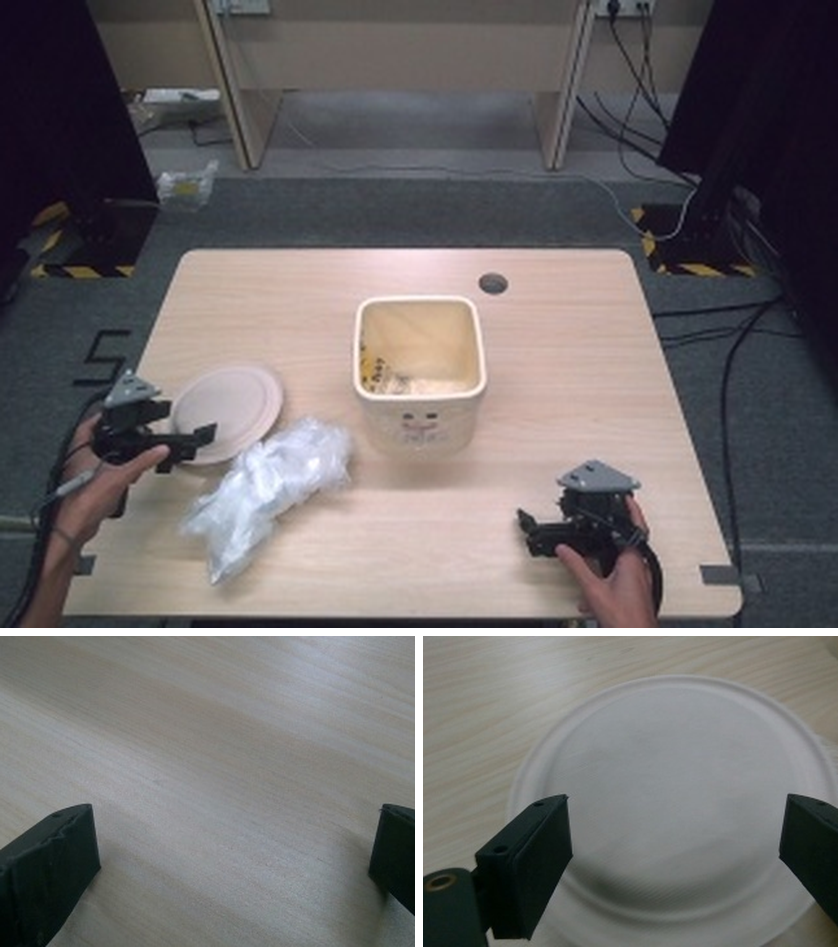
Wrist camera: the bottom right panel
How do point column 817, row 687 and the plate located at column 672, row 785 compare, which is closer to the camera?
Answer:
the plate located at column 672, row 785
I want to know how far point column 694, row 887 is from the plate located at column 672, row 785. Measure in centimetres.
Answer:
about 6.2 cm
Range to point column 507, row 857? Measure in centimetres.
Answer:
about 6.5 cm
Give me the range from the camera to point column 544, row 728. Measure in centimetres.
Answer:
about 19.4 cm
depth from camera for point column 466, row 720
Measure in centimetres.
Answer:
about 19.8 cm
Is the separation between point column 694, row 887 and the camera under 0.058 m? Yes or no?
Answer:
no
